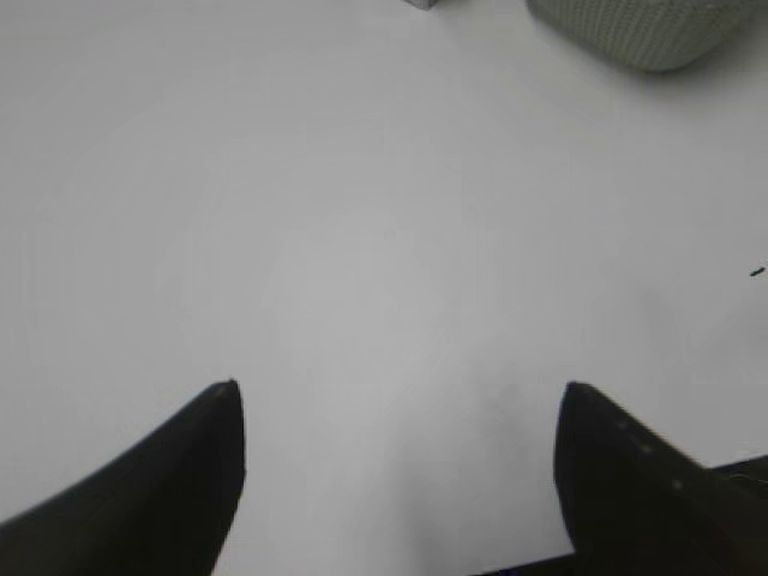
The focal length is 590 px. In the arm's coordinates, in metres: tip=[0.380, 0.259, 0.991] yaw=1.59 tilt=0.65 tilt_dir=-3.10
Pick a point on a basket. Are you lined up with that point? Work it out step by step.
Basket: pixel (636, 29)
Where the gripper would land, going straight down: (394, 434)
Gap right in the picture: about 0.139 m
Gap up in the picture: about 0.229 m
Picture right, in the arm's axes = (cos(yaw), sin(yaw)) = (cos(1.59), sin(1.59)) = (-0.019, 1.000)
Picture up, in the arm's axes = (-sin(yaw), cos(yaw)) = (-1.000, -0.019)
Move = gap right * picture right + gap up * picture up = 0.139 * (-0.019, 1.000) + 0.229 * (-1.000, -0.019) = (-0.232, 0.135) m
New position = tip + move = (0.380, 0.259) + (-0.232, 0.135) = (0.148, 0.394) m
Distance to move = sqrt((-0.232)^2 + 0.135^2) = 0.268 m
Lined up (within 0.02 m)? 0.268 >= 0.02, so no
